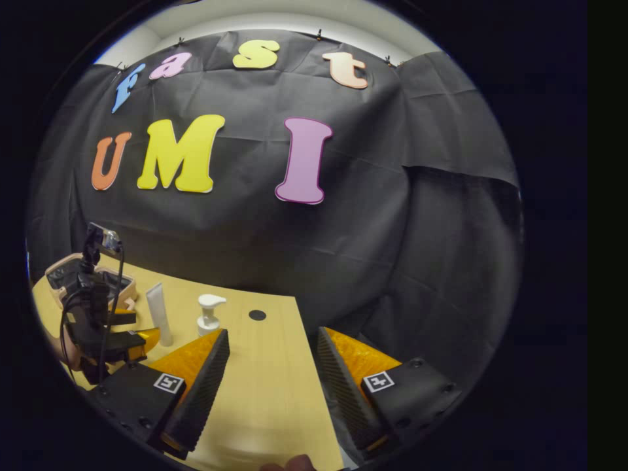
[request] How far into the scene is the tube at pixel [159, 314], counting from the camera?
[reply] 0.328 meters.
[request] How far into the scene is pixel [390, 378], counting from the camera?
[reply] 0.066 meters.
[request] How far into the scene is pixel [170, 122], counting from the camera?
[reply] 0.548 meters.
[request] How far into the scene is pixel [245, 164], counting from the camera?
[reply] 0.624 meters.
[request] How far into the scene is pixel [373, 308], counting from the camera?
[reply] 0.846 meters.
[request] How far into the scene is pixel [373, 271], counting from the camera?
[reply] 0.813 meters.
